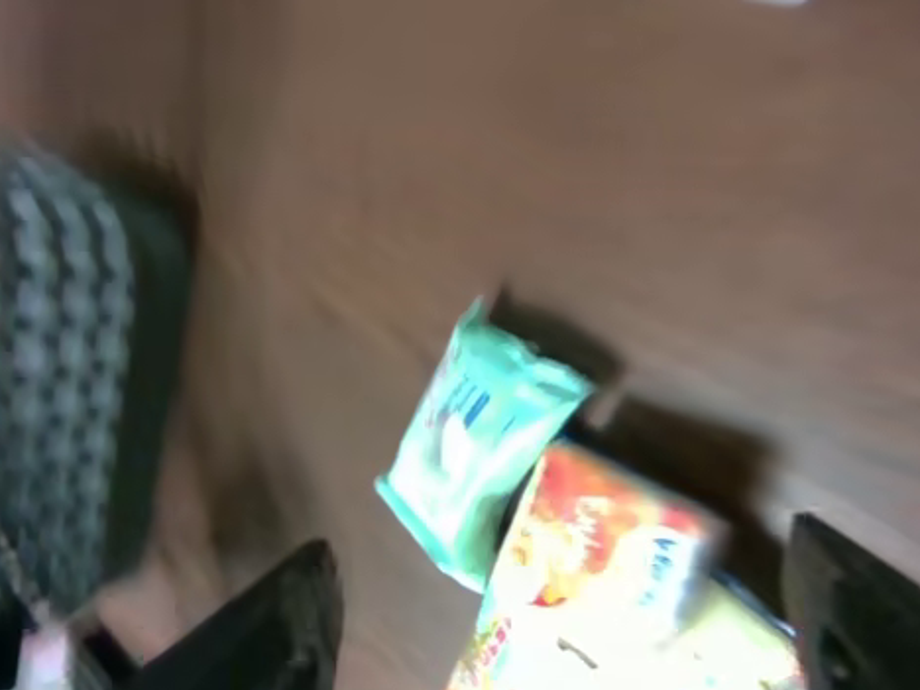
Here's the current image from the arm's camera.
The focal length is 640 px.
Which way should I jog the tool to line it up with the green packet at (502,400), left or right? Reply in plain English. In the photo, the green packet at (502,400) is found to the left of the gripper.
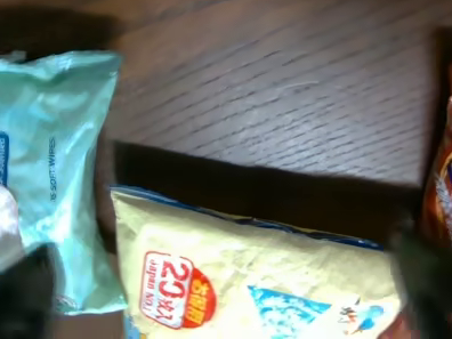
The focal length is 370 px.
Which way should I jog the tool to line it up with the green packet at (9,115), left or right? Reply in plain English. In the photo, the green packet at (9,115) is found to the left of the gripper.
